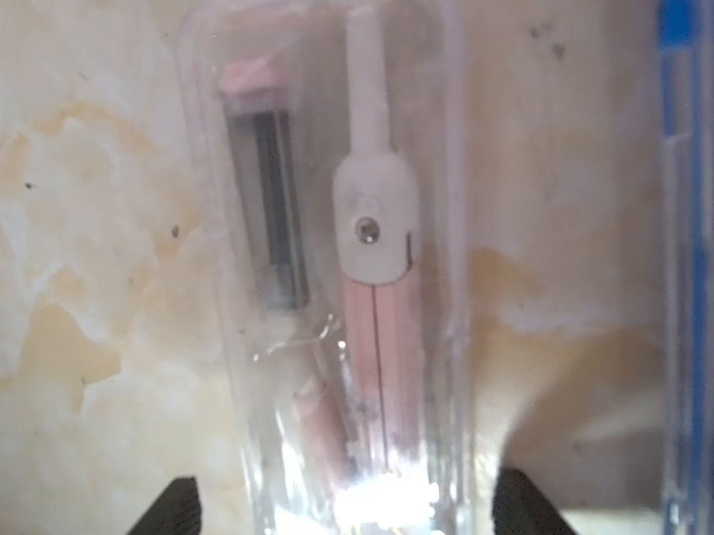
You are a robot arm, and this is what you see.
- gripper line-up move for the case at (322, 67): left by 0.1 in and up by 3.0 in
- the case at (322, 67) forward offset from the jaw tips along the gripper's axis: 1.1 in
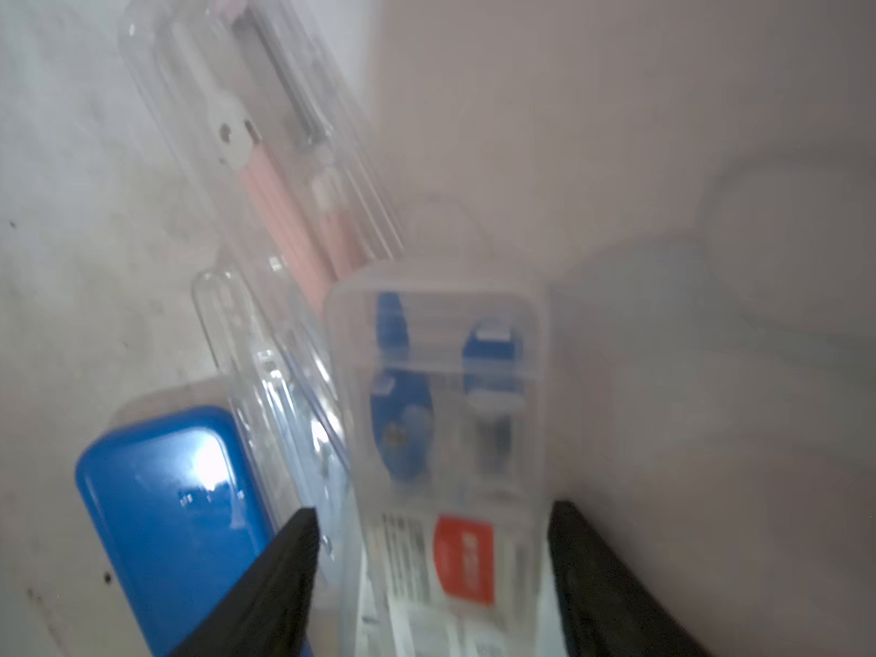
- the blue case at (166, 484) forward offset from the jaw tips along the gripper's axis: 0.7 in
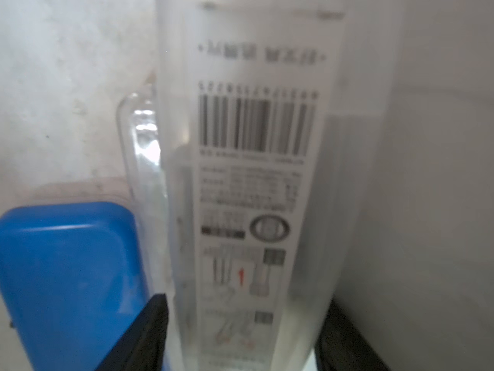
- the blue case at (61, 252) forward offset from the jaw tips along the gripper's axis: 0.3 in
